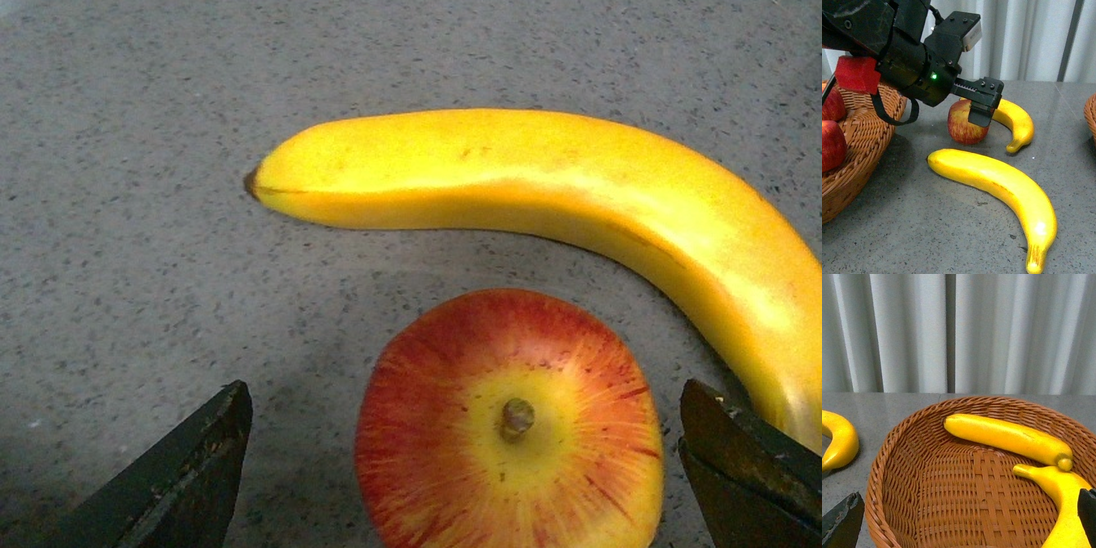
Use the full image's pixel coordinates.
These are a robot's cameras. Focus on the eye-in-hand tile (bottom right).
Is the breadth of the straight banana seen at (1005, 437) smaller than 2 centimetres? no
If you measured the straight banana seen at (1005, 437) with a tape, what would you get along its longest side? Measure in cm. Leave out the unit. 17.8
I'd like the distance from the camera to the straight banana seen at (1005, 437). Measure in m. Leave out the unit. 0.369
